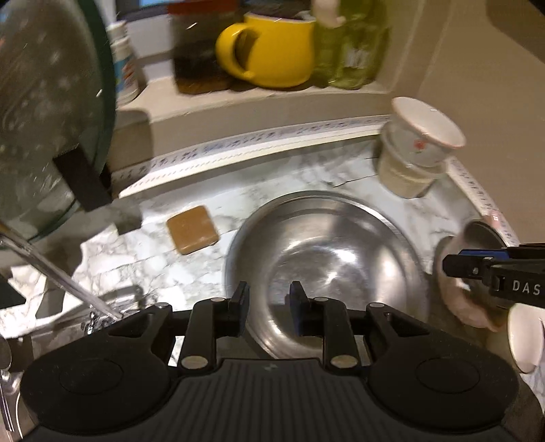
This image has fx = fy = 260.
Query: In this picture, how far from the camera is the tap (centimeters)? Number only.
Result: 11.2
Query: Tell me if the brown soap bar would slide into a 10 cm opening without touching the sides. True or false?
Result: True
